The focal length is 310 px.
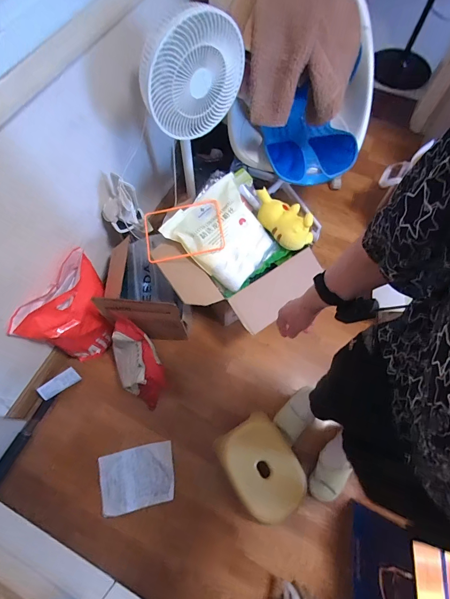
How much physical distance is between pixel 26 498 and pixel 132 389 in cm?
46.4

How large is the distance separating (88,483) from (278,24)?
5.061 feet

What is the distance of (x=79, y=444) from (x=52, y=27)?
1449mm

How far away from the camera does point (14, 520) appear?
20.68 inches

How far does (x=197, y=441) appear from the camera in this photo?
3.735 ft

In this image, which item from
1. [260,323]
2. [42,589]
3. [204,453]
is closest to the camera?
[42,589]

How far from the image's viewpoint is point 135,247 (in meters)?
1.084

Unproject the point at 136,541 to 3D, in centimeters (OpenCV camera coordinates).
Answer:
(-28.6, 77.6, 100.4)

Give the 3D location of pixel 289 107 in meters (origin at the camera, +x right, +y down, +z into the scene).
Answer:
(0.196, -0.586, 0.939)

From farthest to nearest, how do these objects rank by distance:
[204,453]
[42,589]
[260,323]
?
1. [204,453]
2. [260,323]
3. [42,589]

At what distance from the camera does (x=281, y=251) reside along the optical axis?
1073mm

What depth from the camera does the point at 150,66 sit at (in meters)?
0.710

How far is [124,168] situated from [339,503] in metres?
1.338

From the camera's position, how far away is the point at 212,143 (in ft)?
4.666

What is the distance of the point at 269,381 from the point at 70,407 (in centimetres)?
76.2

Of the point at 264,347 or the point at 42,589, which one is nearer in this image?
the point at 42,589

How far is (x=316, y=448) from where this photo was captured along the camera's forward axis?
1.086 meters

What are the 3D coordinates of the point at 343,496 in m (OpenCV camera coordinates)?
(0.394, 0.654, 1.034)

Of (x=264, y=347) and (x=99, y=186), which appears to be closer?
(x=99, y=186)

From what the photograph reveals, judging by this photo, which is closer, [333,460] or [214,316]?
[333,460]

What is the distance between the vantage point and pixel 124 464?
109.7cm

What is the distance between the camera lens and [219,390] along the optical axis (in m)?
1.211

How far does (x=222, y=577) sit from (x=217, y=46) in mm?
1498
